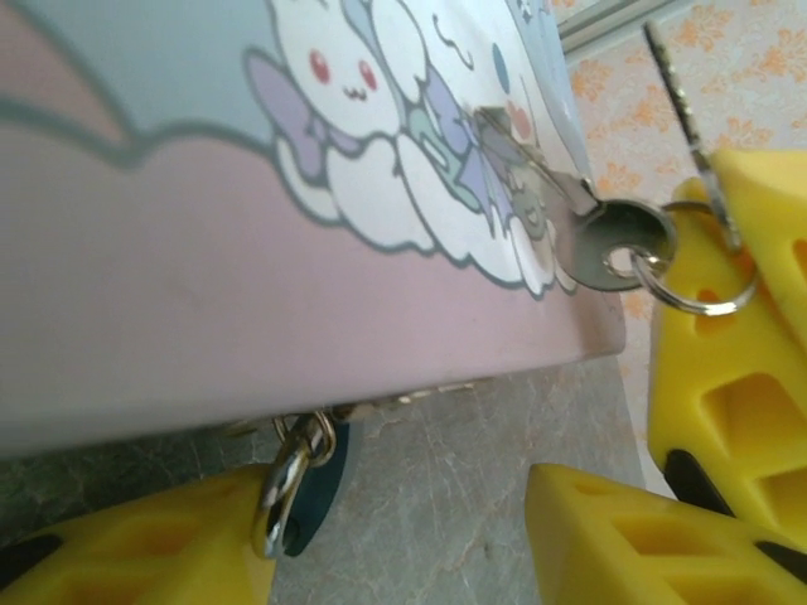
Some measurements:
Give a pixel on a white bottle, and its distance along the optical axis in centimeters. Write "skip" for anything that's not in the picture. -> skip
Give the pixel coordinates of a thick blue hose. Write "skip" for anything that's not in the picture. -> skip
